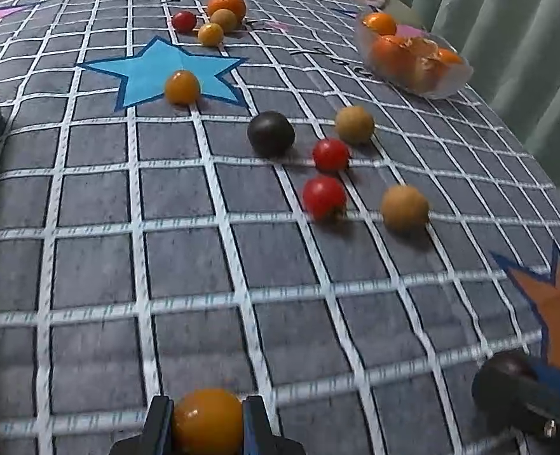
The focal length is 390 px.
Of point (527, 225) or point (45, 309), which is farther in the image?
point (527, 225)

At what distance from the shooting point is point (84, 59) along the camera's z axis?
0.269 meters

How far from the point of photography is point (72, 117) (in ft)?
0.692

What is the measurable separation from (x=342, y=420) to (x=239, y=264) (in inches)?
3.01

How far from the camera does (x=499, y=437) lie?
14.2 centimetres

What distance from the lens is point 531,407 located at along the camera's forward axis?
106 mm

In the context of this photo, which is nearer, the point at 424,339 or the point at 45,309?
the point at 45,309

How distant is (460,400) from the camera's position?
0.149 meters

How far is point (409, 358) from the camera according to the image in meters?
0.156

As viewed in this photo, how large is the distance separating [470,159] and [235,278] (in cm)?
24.4

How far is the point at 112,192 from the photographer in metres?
0.177

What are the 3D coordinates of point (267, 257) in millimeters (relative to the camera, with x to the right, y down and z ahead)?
(-5, 13, 173)

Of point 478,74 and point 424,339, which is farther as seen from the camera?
point 478,74

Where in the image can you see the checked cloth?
(89, 279)

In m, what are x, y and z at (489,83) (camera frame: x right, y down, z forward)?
(0.503, -0.360, 0.795)

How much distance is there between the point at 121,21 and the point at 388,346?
373mm

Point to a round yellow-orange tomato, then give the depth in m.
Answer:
[206,422], 0.100 m

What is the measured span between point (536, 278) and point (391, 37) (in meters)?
0.241

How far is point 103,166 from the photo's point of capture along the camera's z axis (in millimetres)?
188
